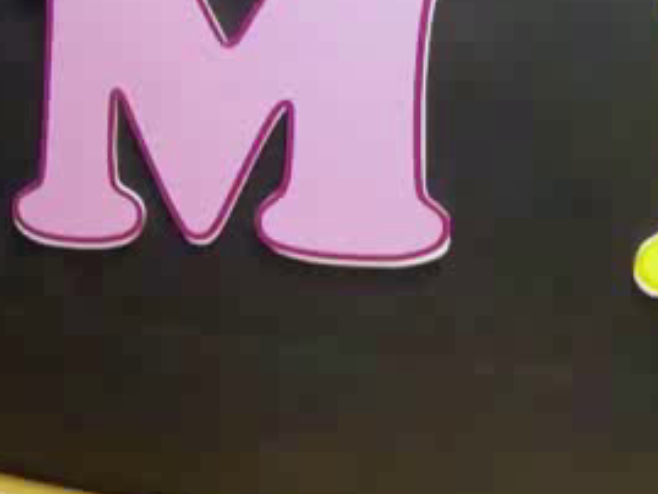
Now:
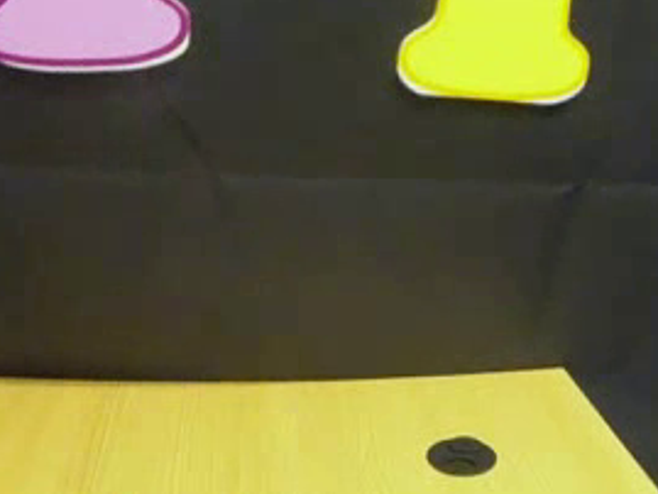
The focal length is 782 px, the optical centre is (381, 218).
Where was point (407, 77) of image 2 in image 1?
[642, 280]
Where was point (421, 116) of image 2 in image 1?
[651, 312]
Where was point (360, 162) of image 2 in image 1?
[593, 350]
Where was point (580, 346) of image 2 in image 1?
out of view
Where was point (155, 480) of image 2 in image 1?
out of view
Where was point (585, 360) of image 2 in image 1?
out of view
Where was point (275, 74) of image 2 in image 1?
[523, 273]
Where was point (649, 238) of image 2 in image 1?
out of view
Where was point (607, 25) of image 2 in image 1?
out of view
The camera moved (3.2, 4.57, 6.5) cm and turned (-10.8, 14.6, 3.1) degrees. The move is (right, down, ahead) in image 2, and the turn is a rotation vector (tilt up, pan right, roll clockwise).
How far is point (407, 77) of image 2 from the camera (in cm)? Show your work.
In image 1: (642, 280)
Lens distortion: too large to triangulate
Depth by eye ~ 57.0 cm
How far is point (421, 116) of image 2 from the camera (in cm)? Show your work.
In image 1: (651, 312)
Lens distortion: too large to triangulate
Depth by eye ~ 58.6 cm
